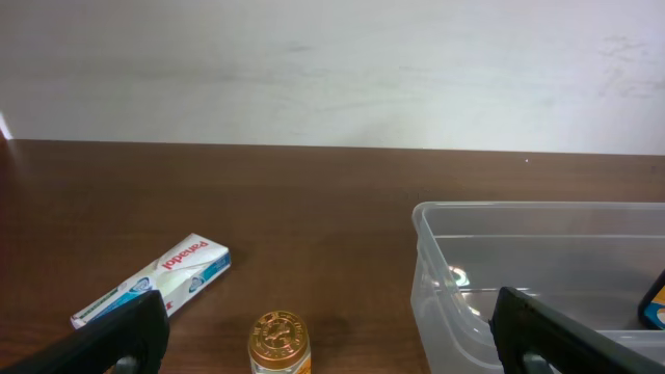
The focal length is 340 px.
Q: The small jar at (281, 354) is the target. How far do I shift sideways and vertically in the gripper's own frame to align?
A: Left: 1.3 inches; down: 4.6 inches
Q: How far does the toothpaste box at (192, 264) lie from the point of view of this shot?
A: 12.3 inches
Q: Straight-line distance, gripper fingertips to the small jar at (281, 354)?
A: 5.6 inches
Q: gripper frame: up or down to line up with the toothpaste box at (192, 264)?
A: Down
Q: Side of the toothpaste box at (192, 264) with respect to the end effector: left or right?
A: Left
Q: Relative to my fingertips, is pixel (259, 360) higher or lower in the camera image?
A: Lower
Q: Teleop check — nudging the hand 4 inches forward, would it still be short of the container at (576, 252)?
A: Yes
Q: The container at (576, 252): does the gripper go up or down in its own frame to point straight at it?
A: Down
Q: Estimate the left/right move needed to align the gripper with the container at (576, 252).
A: Right: 9.0 inches
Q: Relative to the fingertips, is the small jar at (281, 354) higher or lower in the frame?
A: Lower
